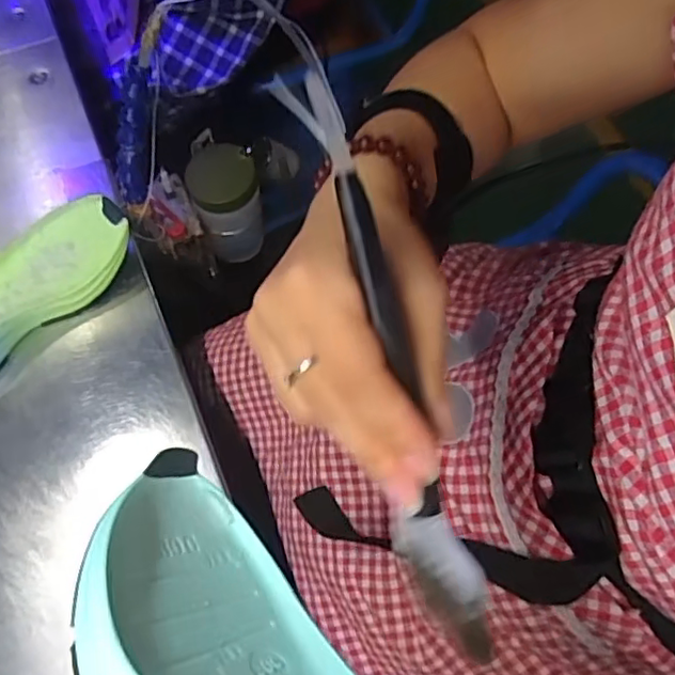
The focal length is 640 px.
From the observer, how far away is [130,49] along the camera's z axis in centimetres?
92.2

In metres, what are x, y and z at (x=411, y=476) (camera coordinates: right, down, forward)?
(0.024, 0.046, 0.212)

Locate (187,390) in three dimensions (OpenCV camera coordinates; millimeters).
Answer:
(-131, 46, 550)

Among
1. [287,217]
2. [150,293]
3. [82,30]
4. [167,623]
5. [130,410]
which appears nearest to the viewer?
[167,623]

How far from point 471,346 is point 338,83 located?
71.3 cm

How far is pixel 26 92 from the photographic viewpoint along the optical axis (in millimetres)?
709

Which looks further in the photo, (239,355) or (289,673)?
(239,355)

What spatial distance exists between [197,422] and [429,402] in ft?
1.159

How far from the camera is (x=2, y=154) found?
0.686 meters

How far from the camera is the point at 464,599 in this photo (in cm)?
22.1

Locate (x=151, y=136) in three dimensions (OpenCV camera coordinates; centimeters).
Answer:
(-16.5, -17.8, 55.8)

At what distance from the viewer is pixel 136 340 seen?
0.562 metres

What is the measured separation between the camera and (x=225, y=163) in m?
0.660

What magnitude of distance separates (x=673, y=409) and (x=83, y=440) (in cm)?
43.5

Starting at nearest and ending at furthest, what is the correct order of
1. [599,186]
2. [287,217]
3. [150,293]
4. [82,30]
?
[150,293] → [599,186] → [82,30] → [287,217]

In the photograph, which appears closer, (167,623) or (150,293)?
(167,623)

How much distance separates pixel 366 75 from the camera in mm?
1044

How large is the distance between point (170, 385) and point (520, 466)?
0.309 m

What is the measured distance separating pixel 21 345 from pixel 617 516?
0.484 m

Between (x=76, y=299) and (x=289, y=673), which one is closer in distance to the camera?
(x=289, y=673)

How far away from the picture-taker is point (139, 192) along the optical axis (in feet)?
1.933

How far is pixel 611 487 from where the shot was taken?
1.103 feet

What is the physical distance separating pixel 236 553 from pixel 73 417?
32.1 cm
